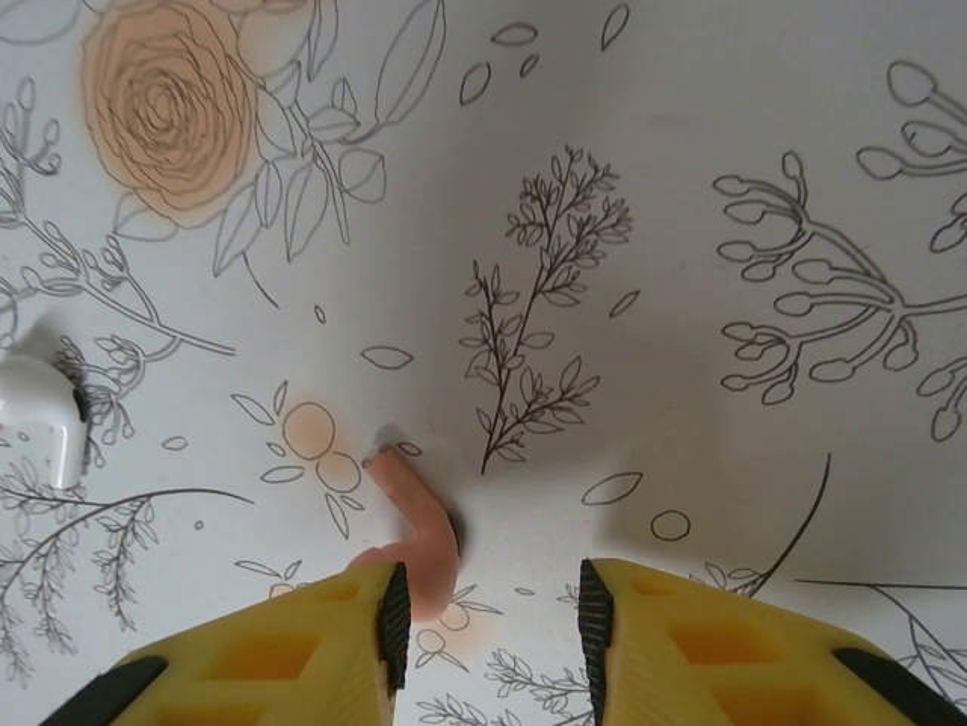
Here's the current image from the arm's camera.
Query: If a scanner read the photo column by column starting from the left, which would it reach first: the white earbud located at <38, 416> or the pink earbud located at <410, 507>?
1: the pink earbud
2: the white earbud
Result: 2
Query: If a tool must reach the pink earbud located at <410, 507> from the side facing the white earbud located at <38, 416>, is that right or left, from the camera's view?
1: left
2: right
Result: 1
